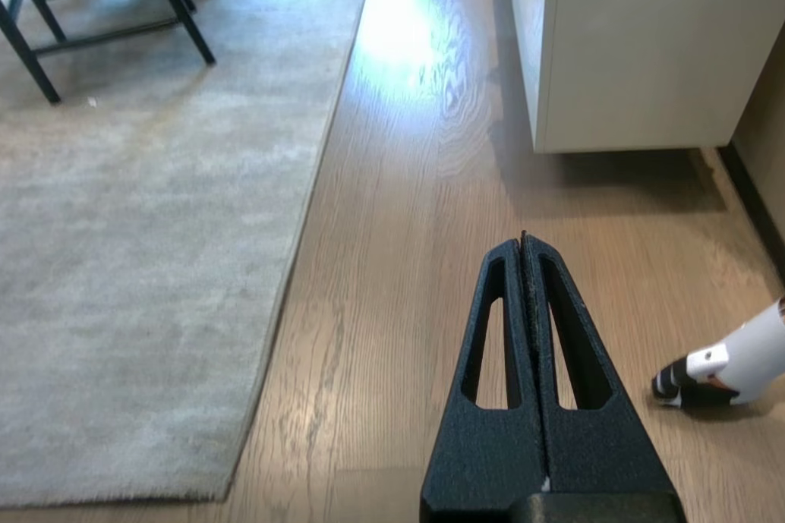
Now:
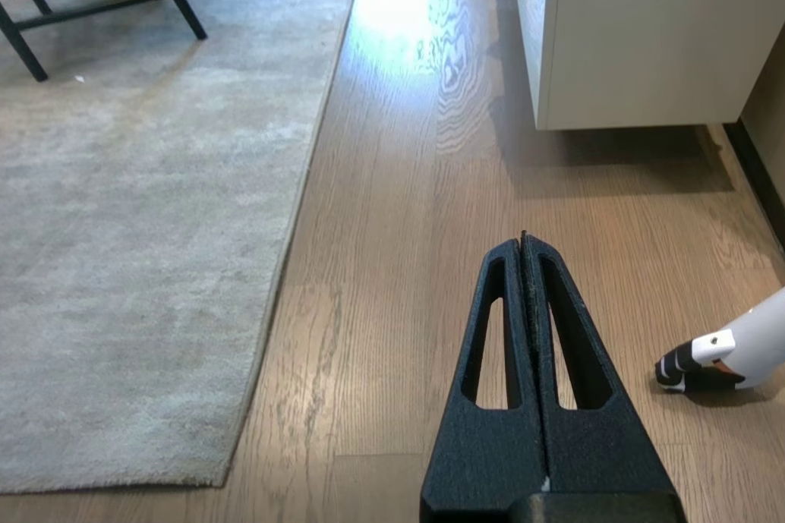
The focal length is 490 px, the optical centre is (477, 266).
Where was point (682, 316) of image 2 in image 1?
[677, 333]
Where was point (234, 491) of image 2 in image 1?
[235, 505]
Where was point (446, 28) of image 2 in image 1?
[447, 55]
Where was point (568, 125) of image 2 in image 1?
[565, 146]
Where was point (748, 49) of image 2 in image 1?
[737, 76]
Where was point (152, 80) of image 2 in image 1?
[162, 103]
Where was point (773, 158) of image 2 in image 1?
[764, 179]
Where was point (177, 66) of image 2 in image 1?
[186, 91]
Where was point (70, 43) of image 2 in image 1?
[83, 69]
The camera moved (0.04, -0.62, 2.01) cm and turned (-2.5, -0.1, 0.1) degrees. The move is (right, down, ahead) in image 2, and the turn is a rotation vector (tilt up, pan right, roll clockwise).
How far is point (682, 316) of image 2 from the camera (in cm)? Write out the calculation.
Match in image 1: (677, 333)
Lens distortion: small
Without the rotation = (677, 333) rotated by (2.5, 0.1, -0.1) degrees = (677, 311)
Shift in x = 677 - 682 = -5 px, too small to triangulate
Estimated depth ~ 81.1 cm
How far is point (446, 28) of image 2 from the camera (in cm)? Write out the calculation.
Match in image 1: (447, 55)
Lens distortion: small
Without the rotation = (447, 55) rotated by (2.5, 0.1, -0.1) degrees = (447, 29)
Shift in x = 447 - 446 = 1 px, too small to triangulate
Estimated depth ~ 135.1 cm
